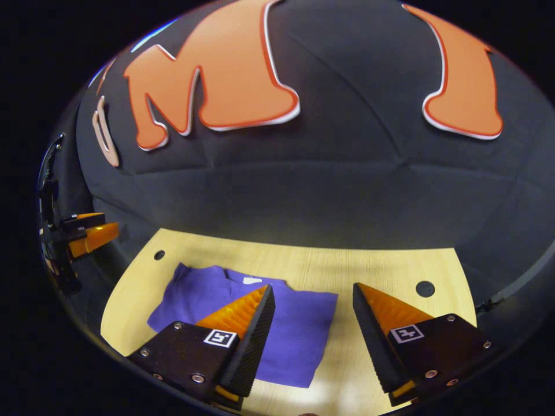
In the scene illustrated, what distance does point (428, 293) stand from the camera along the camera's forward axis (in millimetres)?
270

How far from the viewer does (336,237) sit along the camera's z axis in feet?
1.355

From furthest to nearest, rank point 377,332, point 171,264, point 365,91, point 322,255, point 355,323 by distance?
point 171,264 > point 322,255 > point 355,323 > point 365,91 > point 377,332

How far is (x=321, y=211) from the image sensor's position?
1.139 feet

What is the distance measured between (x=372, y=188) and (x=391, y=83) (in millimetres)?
189

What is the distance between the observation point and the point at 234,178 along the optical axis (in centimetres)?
32.8

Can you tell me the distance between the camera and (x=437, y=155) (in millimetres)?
183

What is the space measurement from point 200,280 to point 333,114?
1.624ft

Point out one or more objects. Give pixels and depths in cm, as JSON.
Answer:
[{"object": "small white tag", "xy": [251, 279], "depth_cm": 41.0}, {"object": "garment", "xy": [299, 323], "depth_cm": 29.6}, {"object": "tabletop", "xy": [387, 263], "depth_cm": 38.0}]

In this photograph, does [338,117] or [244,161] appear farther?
[244,161]

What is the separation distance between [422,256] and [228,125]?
54.1 centimetres

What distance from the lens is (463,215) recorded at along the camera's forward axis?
0.788 ft

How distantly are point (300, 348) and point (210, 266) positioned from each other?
32.5 cm

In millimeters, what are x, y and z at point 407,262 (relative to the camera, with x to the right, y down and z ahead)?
(321, 155, 364)

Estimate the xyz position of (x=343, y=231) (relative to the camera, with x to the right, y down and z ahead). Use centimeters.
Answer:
(14.5, 6.0, 38.8)

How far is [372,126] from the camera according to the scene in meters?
0.191

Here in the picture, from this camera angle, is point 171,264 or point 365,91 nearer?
point 365,91

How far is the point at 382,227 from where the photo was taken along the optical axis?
0.344 metres
